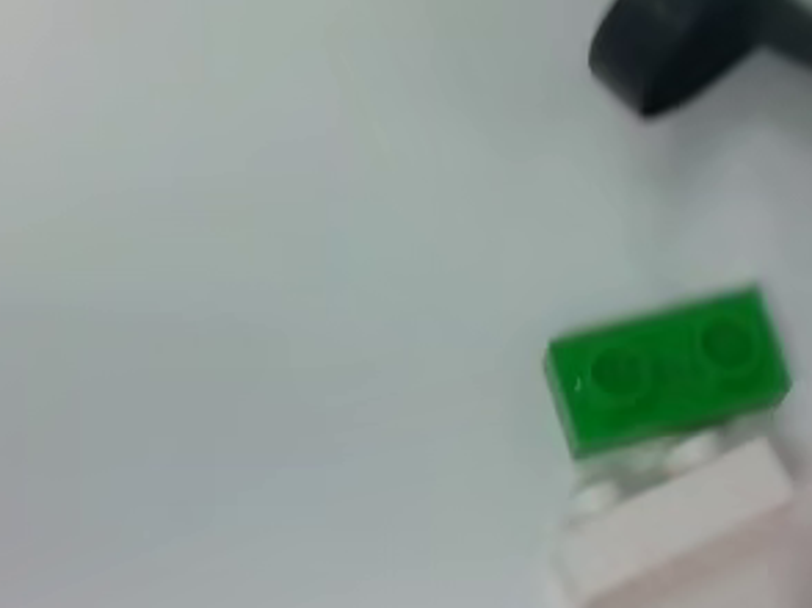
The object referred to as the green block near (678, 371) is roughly three centimetres long.
